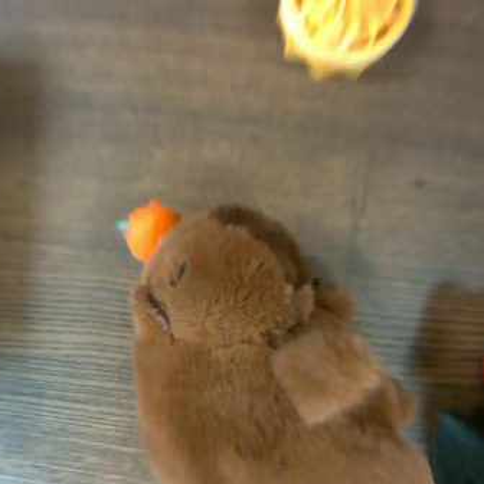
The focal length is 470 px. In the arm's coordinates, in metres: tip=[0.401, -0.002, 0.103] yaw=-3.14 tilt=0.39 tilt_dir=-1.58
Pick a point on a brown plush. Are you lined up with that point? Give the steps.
Brown plush: pixel (275, 409)
Going straight down, the gripper lands at: (202, 368)
Offset right in the image ≈ 0.022 m
Offset up in the image ≈ -0.011 m
Image right, in the arm's axes = (cos(yaw), sin(yaw)) = (cos(-3.14), sin(-3.14)) = (-1.000, -0.002)
Image up, in the arm's axes = (-sin(yaw), cos(yaw)) = (0.002, -1.000)
Move = offset right × image right + offset up × image up = 0.022 × (-1.000, -0.002) + (-0.011) × (0.002, -1.000) = (-0.022, 0.011) m
New position = tip + move = (0.401, -0.002) + (-0.022, 0.011) = (0.379, 0.009) m
Distance to move = √((-0.022)² + 0.011²) = 0.025 m
Lined up (within 0.02 m)? 0.025 ≥ 0.02, so no
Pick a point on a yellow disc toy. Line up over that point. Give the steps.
Yellow disc toy: pixel (340, 33)
Going straight down, the gripper lands at: (202, 368)
Offset right in the image ≈ 0.053 m
Offset up in the image ≈ 0.120 m
Image right, in the arm's axes = (cos(yaw), sin(yaw)) = (cos(-3.14), sin(-3.14)) = (-1.000, -0.002)
Image up, in the arm's axes = (-sin(yaw), cos(yaw)) = (0.002, -1.000)
Move = offset right × image right + offset up × image up = 0.053 × (-1.000, -0.002) + 0.120 × (0.002, -1.000) = (-0.053, -0.120) m
New position = tip + move = (0.401, -0.002) + (-0.053, -0.120) = (0.348, -0.122) m
Distance to move = √((-0.053)² + (-0.120)²) = 0.131 m
Lined up before the move (within 0.02 m)? 0.131 ≥ 0.02, so no
